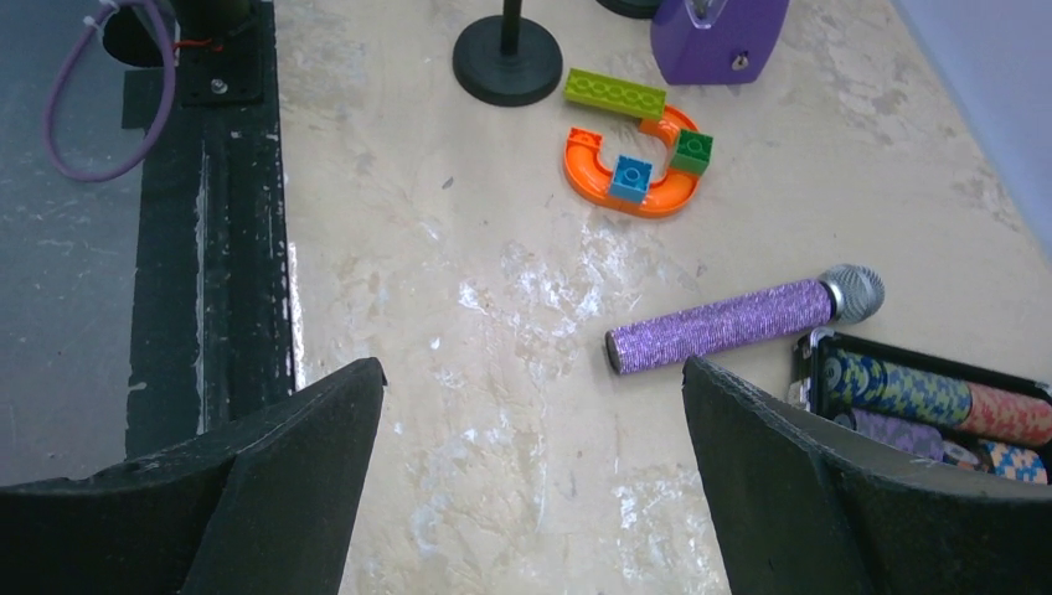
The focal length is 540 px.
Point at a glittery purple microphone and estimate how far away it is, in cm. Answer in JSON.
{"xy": [783, 310], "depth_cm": 42.8}
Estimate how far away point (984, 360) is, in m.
0.47
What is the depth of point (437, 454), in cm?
39.6
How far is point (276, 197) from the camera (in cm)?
45.8
